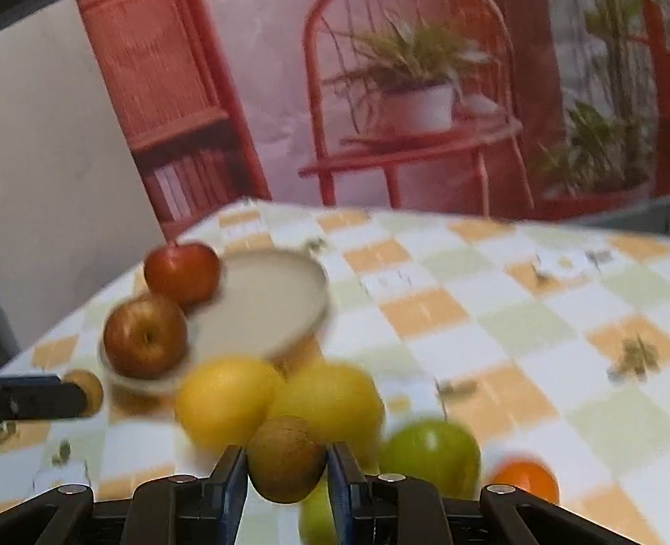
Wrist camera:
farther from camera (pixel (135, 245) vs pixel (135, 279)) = pixel (135, 245)
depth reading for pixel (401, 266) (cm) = 44.5
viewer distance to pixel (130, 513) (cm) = 7.7
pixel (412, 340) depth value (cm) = 34.5
